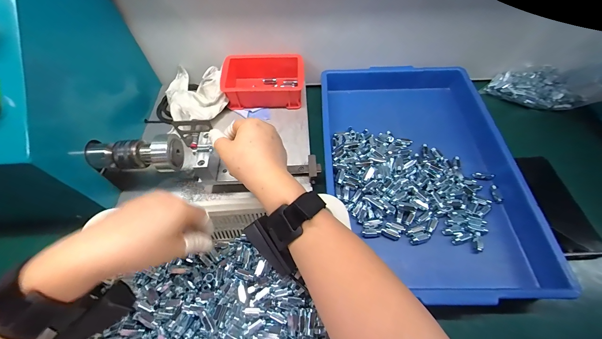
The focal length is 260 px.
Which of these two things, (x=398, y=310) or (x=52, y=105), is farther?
(x=52, y=105)

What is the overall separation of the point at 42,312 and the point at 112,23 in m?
0.47

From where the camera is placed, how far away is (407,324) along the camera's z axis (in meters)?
0.20

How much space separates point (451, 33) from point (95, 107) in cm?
70.4

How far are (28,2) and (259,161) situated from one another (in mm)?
459

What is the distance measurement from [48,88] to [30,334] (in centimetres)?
45.3

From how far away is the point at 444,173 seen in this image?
42.2cm

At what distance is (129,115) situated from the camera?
517 mm

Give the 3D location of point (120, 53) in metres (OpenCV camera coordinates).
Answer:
(-0.340, -0.218, 0.490)

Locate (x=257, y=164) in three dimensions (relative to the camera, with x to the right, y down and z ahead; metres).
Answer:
(-0.047, -0.005, 0.276)

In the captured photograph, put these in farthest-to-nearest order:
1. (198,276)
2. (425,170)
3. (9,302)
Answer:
(425,170) → (198,276) → (9,302)

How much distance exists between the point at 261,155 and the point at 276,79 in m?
0.30

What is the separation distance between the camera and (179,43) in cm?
49.2

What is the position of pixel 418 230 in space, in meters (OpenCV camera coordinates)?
(0.172, 0.089, 0.380)

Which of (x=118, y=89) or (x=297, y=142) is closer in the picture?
(x=297, y=142)

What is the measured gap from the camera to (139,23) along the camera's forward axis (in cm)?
45.7

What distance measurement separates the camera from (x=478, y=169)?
1.413 ft

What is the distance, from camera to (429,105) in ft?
1.71

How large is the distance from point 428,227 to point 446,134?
20.2 cm

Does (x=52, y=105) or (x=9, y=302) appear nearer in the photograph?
(x=9, y=302)

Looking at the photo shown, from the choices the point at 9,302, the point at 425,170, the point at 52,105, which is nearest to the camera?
the point at 9,302

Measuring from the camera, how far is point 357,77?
1.766 ft

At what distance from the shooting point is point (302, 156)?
0.44 meters
